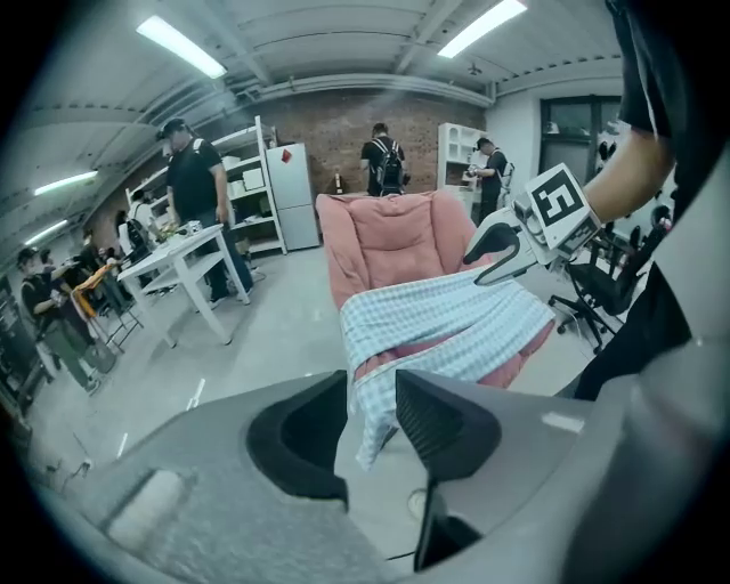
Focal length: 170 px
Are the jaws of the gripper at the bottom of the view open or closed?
Open
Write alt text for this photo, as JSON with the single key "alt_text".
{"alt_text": "Fisheye view past dark gripper jaws of a padded seat draped with a checked cloth, in a workshop-like room with several people"}
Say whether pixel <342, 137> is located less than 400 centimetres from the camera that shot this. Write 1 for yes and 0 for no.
1
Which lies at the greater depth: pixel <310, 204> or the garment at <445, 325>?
The more distant is pixel <310, 204>.
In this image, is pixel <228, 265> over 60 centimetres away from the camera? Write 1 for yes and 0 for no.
1
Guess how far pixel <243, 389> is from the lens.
Estimated at 81.3 centimetres.
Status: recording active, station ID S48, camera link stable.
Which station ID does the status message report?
The station ID is S48.
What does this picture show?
A wide-angle view from a gripper shows a pink padded chair with a light blue checked cloth over it, another white gripper device beside it, and several people standing in the room behind.
